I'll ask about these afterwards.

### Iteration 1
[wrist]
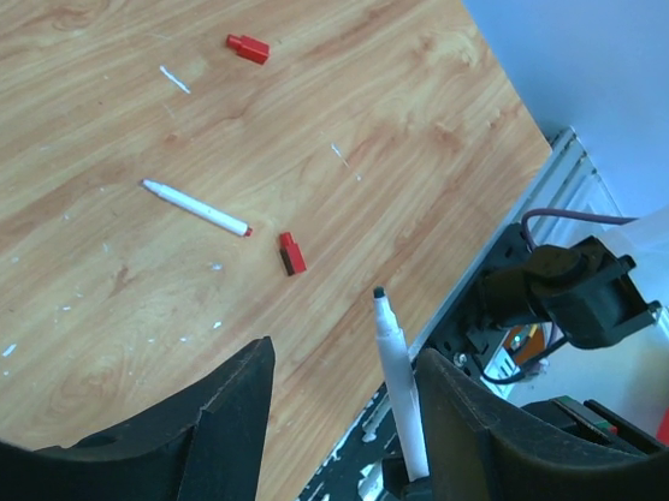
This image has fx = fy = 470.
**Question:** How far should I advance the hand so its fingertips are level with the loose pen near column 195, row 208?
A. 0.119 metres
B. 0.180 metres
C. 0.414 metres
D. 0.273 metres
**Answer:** B

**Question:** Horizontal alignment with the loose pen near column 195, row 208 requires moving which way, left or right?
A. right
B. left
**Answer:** B


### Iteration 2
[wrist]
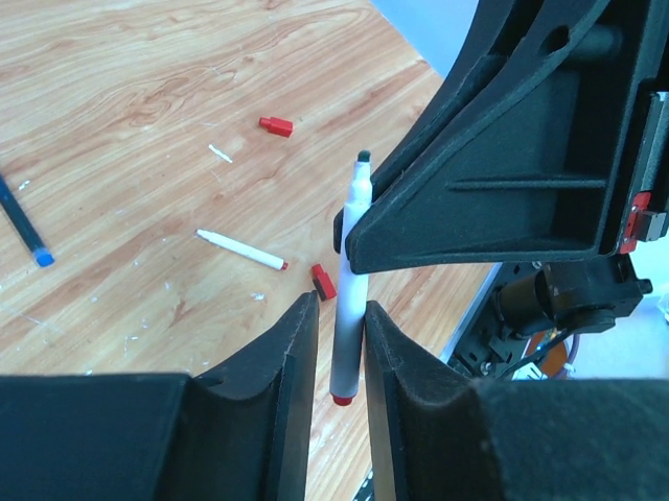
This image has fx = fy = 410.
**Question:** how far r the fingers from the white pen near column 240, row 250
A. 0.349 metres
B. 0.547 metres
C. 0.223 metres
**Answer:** C

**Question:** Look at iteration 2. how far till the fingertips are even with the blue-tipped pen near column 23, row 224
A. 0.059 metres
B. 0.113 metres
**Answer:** B

